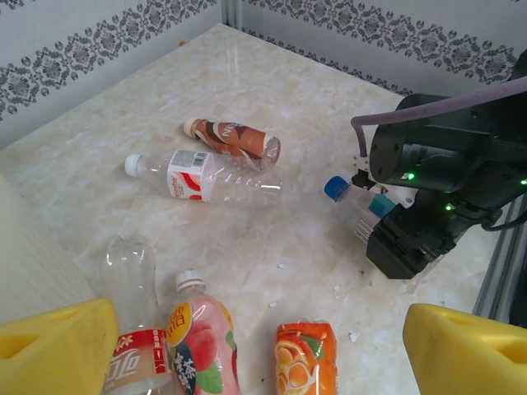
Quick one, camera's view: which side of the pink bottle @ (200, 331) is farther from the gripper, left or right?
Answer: left
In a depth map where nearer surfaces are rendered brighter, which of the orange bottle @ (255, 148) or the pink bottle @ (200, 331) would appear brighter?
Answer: the pink bottle
